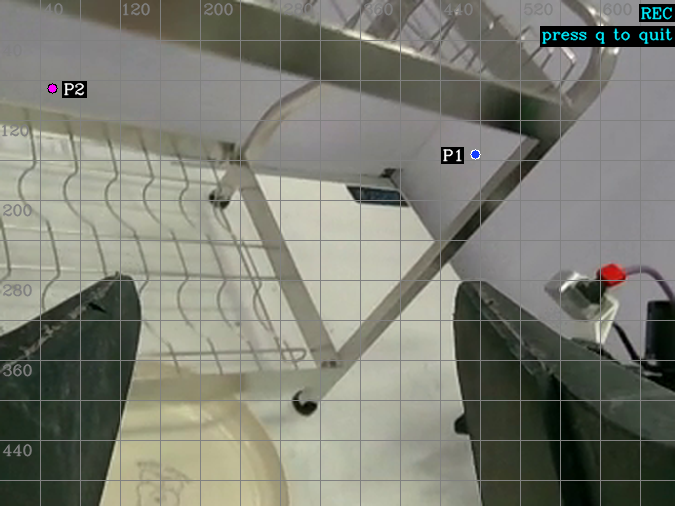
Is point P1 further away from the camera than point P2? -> Yes.
